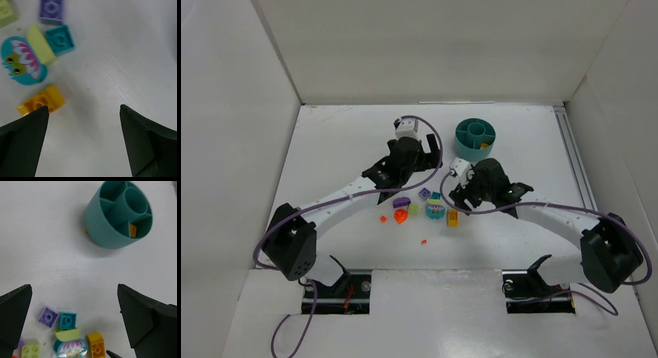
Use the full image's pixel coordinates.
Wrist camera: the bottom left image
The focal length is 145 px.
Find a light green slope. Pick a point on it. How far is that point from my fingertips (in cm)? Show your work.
Where the fingertips would meet: pixel (73, 287), depth ~ 14.9 cm
Light green slope: pixel (67, 334), depth ~ 28.0 cm
Forward = object depth - fingertip depth = 28.0 - 14.9 = 13.1 cm
Right of the fingertips ~ -1.7 cm
Down from the fingertips ~ 10.6 cm
Distance = sqrt(forward**2 + right**2 + down**2) = sqrt(13.1**2 + (-1.7)**2 + 10.6**2) = 16.9 cm
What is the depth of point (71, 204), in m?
0.373
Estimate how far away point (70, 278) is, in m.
0.335
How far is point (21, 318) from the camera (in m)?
0.126
